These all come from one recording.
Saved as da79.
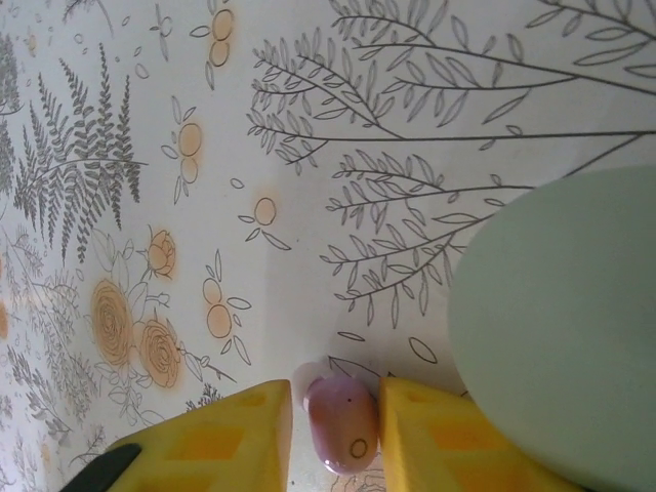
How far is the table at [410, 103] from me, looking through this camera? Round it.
Depth: 9 cm.
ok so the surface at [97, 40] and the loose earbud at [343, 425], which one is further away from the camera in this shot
The surface at [97, 40] is further.
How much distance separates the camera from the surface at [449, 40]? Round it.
8 cm from the camera.
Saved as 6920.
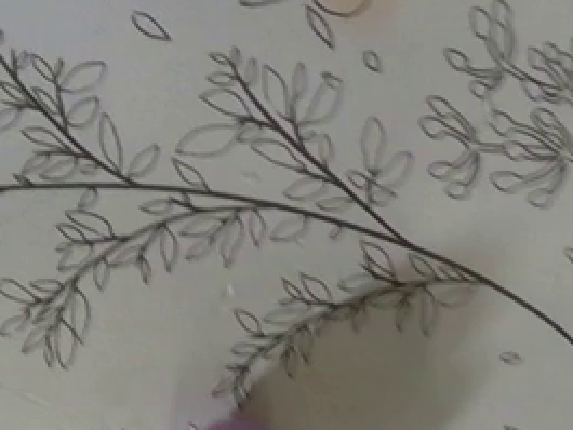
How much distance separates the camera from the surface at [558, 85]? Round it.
I'd say 13 cm.
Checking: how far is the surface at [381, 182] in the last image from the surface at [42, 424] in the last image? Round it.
I'd say 6 cm.
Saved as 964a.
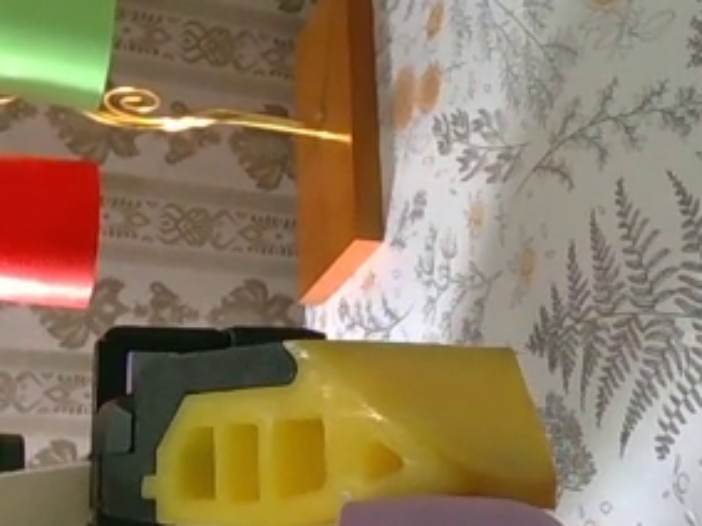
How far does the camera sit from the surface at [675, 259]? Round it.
Approximately 32 cm.
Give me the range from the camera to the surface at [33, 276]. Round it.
Estimated at 52 cm.
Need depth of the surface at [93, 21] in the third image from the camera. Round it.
Estimated at 49 cm.
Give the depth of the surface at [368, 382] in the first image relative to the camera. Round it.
About 10 cm.
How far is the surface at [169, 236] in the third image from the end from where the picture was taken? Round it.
I'd say 15 cm.
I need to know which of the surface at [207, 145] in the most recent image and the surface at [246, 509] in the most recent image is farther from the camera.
I'd go with the surface at [207, 145] in the most recent image.
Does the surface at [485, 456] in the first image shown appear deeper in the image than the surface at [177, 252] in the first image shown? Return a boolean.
False
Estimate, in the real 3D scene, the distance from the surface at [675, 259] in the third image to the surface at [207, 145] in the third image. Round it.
My estimate is 52 cm.
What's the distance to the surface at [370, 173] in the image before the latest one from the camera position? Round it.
The depth is 13 cm.
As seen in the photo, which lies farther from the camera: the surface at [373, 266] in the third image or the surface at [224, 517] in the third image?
The surface at [373, 266] in the third image is more distant.
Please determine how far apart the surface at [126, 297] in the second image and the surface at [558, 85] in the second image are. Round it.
It's about 7 cm.
